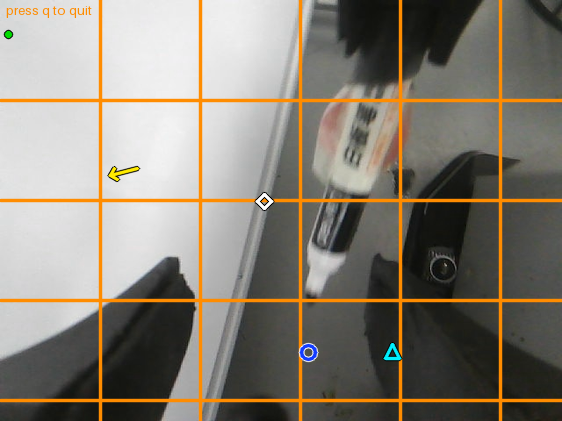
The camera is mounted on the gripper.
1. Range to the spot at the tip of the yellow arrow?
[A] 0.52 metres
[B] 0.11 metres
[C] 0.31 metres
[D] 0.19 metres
C
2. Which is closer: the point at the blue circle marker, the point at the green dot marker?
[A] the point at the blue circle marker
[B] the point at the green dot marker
B
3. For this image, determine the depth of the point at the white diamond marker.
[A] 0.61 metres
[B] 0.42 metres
B
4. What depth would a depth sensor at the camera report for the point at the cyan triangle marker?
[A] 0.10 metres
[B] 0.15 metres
A
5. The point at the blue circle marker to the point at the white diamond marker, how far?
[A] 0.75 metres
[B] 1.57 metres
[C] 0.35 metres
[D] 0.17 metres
A
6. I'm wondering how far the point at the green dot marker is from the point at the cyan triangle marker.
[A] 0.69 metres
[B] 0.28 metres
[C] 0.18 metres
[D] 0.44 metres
B
